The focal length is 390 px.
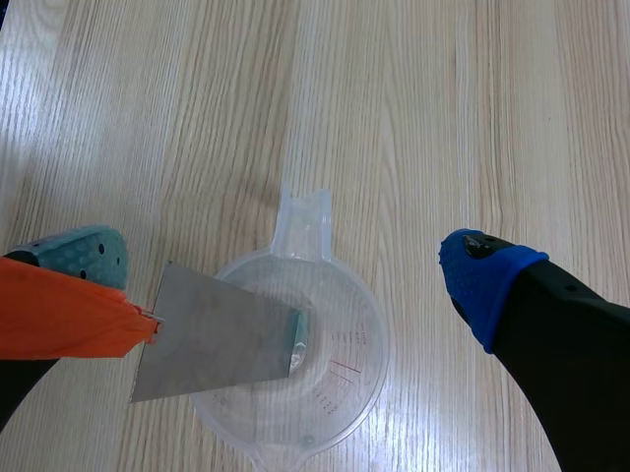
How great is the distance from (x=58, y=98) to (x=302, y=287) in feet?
0.712

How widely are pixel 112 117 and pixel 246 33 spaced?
122 millimetres

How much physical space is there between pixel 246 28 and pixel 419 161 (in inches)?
6.90

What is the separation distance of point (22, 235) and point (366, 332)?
227 millimetres

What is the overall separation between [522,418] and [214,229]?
0.266m

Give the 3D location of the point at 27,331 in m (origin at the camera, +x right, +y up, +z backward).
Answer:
(-0.059, -0.020, -0.076)

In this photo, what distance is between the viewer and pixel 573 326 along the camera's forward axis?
68 mm

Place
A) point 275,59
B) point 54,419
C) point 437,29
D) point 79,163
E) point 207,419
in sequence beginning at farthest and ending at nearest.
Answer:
point 437,29, point 275,59, point 79,163, point 54,419, point 207,419

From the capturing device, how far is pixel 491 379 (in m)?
0.286

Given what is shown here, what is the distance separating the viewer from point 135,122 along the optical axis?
27.4cm

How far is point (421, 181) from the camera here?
0.308 m

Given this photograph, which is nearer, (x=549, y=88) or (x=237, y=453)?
(x=237, y=453)

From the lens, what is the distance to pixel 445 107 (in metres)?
0.326

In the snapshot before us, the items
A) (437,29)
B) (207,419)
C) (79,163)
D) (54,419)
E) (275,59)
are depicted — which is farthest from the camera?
(437,29)

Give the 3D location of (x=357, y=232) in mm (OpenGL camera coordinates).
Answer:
(27, 1, -289)

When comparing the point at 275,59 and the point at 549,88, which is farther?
the point at 549,88

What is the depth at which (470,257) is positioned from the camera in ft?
0.315

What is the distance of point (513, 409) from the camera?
284 mm

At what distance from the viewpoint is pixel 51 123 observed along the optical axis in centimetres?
26.3

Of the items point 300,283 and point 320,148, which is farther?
point 320,148

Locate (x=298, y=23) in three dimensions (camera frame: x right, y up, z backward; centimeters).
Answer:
(-1.8, 17.4, -31.6)

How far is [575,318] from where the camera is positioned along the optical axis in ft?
0.220

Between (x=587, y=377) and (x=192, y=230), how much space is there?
24.3 centimetres
